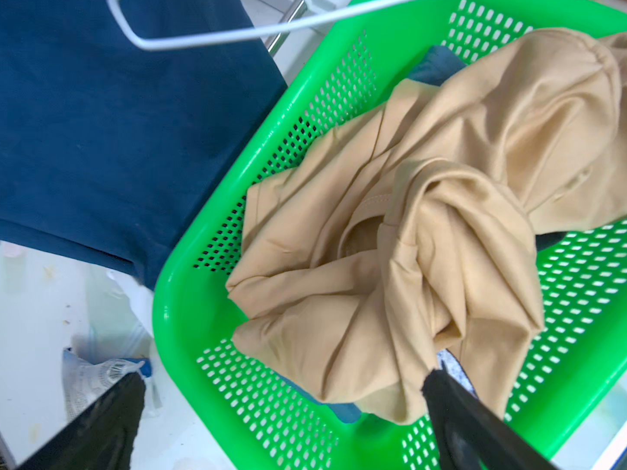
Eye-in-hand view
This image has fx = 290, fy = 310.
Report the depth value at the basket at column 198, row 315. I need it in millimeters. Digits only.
257
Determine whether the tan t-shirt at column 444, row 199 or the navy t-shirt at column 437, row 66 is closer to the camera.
tan t-shirt
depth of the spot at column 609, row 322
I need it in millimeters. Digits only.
181
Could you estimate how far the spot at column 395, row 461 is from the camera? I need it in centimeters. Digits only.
24.4
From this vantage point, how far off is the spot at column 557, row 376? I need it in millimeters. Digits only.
183
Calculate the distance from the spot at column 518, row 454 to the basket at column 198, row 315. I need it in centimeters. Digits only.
24.1
